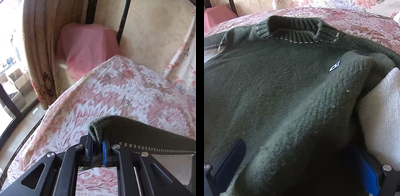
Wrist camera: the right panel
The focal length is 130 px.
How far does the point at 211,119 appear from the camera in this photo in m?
0.14

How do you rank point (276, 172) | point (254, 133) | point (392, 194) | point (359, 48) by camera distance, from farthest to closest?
1. point (359, 48)
2. point (254, 133)
3. point (276, 172)
4. point (392, 194)

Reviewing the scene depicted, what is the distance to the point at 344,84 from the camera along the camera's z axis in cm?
8.6

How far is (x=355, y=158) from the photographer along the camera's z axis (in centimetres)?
8.6

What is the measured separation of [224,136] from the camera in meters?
0.13

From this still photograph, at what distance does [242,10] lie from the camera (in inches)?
31.65

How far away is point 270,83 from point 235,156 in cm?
10.7

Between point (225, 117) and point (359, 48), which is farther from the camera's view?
point (359, 48)

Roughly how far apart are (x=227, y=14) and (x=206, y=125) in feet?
3.37

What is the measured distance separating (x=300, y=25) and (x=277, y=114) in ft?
0.52

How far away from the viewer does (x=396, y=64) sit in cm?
14.8

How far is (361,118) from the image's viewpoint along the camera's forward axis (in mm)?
100

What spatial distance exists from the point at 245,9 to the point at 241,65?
933 mm

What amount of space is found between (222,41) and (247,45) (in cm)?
7.8

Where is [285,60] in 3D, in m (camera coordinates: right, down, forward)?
(-0.025, -0.059, 0.199)

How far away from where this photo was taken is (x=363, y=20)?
34.2 centimetres

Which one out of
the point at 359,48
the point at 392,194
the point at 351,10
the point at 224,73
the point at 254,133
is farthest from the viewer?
the point at 351,10

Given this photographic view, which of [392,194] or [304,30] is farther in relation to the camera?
[304,30]

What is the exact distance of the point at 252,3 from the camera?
0.75m

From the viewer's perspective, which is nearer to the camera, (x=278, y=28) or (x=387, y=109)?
(x=387, y=109)

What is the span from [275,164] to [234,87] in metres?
0.15

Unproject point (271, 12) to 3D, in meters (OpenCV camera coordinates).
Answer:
(-0.133, -0.383, 0.482)

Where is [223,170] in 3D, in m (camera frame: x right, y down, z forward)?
(-0.051, 0.046, 0.065)
